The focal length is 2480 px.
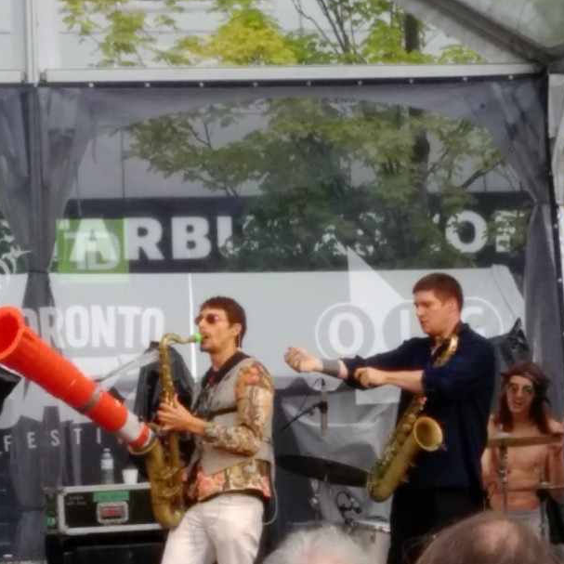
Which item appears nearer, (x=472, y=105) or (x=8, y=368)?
(x=8, y=368)

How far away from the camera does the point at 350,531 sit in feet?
35.5

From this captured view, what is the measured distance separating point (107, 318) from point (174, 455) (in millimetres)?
1012

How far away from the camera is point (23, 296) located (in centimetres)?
1095

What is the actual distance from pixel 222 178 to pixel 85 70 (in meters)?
0.81

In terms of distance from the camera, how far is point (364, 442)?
1125cm

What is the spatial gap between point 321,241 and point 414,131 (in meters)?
0.69

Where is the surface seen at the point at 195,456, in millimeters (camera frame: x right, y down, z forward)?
(-356, 720, 10201)

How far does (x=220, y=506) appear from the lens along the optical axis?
9938 millimetres

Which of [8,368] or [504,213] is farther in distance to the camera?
[504,213]

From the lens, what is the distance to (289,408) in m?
11.3

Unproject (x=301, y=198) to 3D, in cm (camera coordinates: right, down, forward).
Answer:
(9, -39, 1146)

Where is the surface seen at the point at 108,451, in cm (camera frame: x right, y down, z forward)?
(-78, 76, 1106)

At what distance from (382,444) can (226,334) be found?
4.00ft

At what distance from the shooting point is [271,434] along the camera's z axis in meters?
10.9

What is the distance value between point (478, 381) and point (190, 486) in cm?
127

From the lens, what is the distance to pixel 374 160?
11.5 meters

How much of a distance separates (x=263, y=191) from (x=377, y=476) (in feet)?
5.34

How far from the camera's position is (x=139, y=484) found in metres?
10.8

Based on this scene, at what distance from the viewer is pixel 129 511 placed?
10.8m
